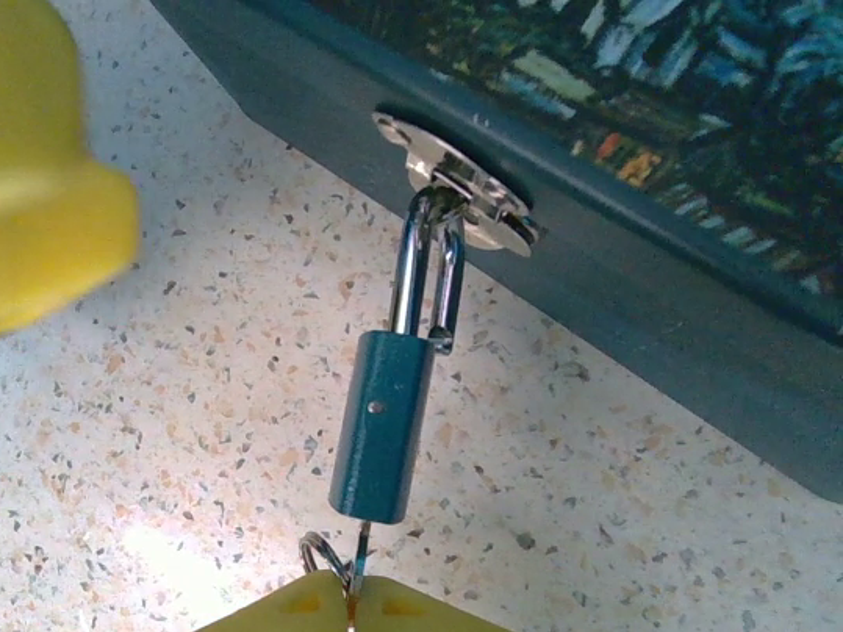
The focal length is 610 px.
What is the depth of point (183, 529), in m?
0.148
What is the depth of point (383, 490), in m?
0.079
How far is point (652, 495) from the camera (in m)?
0.121
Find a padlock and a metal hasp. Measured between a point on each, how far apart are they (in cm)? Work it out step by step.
Padlock: pixel (390, 387), depth ≈ 8.1 cm
Metal hasp: pixel (496, 215), depth ≈ 7.9 cm
Offset in the image plane ≈ 2.6 cm
Depth offset = 8.1 - 7.9 = 0.2 cm
Straight-line distance = √(offset in the image plane² + depth offset²) = √(2.6² + 0.2²) = 2.6 cm
